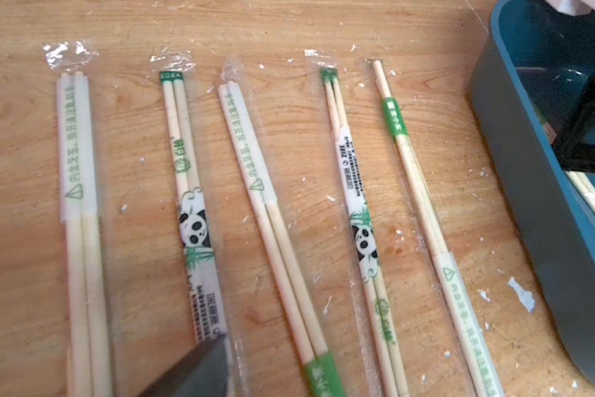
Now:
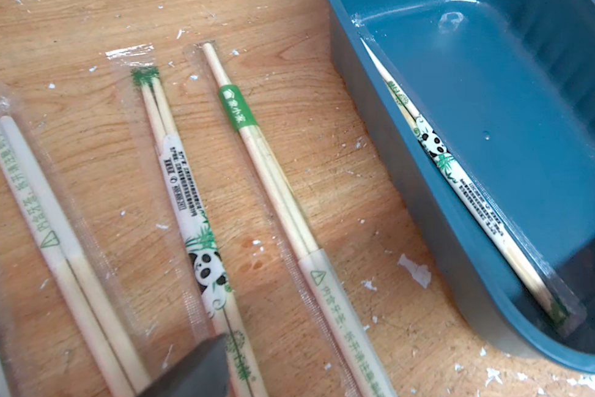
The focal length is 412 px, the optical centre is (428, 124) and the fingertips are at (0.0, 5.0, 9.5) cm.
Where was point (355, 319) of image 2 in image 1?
[474, 319]
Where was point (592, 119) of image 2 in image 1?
out of view
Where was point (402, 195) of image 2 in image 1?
[517, 225]
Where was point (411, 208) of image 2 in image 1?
[525, 238]
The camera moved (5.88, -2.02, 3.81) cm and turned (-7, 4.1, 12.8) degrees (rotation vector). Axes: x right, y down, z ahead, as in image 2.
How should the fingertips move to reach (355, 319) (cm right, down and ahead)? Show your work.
Match in image 1: (474, 319)
Lens distortion: small
With the camera's turn undone = (474, 319) rotated by (7, -4.1, -12.8) degrees = (477, 249)
Shift in x = 477 - 355 = 122 px
Pixels from centre = 477 - 428 = 49 px
Depth = (focal length * move right - pixels from centre * move ahead) / shift = (412 * 5.88 - 49 * 3.81) / 122 = (2422.56 - 186.69) / 122 = 2235.87 / 122 = 18.3 cm
Right of the camera ~ -3.2 cm
Down from the camera ~ 8.1 cm
Offset = (right, down, depth) - fingertips = (-3.2, 8.1, 18.3) - (0.0, 5.0, 9.5) = (-3.2, 3.1, 8.8) cm
If I closed now, would that point be between the fingertips? no
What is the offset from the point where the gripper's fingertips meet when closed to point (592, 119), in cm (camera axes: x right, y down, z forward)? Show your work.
Match in image 1: out of view, so can't triangulate
Estimated depth ~ 27.8 cm
Right of the camera = (x - centre x) * depth / focal length = (592 - 428) * 27.8 / 412 = 11.1 cm
Down from the camera = (y - centre y) * depth / focal length = (119 - 124) * 27.8 / 412 = -0.3 cm
Offset = (right, down, depth) - fingertips = (11.1, -0.3, 27.8) - (0.0, 5.0, 9.5) = (11.1, -5.3, 18.3) cm
If I closed now, would that point be between the fingertips? no
